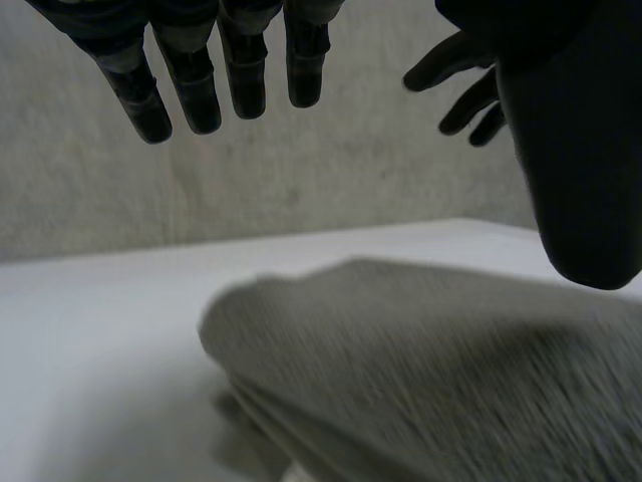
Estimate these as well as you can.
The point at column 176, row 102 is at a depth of 23 in.
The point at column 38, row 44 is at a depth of 19 in.
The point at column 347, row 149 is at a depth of 29 in.
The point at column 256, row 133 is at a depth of 26 in.
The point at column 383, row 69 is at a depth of 29 in.
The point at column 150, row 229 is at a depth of 24 in.
